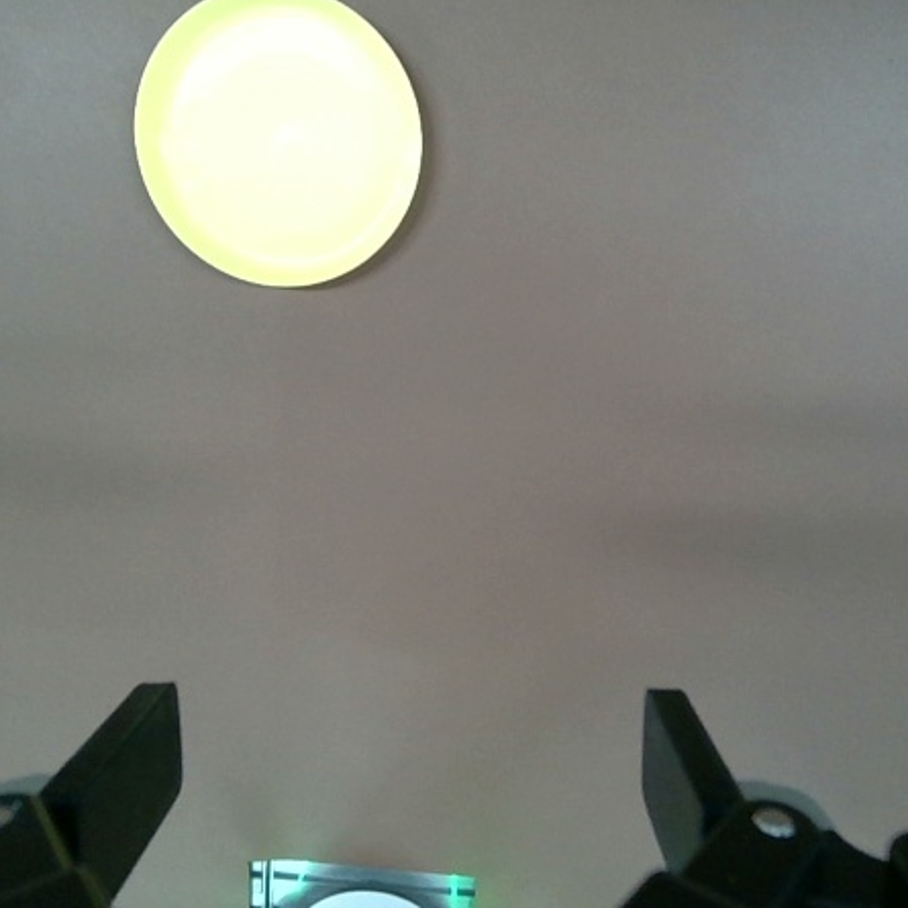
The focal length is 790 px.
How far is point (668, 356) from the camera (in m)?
0.55
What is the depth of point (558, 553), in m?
0.59
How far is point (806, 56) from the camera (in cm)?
49.9
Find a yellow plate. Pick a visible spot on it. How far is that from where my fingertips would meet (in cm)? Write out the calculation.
Where the fingertips would meet: at (420, 709), depth ≈ 16.4 cm
Yellow plate: at (278, 123), depth ≈ 51.5 cm
Forward = object depth - fingertip depth = 51.5 - 16.4 = 35.1 cm
Right of the fingertips ≈ -11.6 cm
Down from the fingertips ≈ -25.5 cm
Total distance = sqrt(forward^2 + right^2 + down^2) = sqrt(35.1^2 + (-11.6)^2 + (-25.5)^2) = 44.9 cm
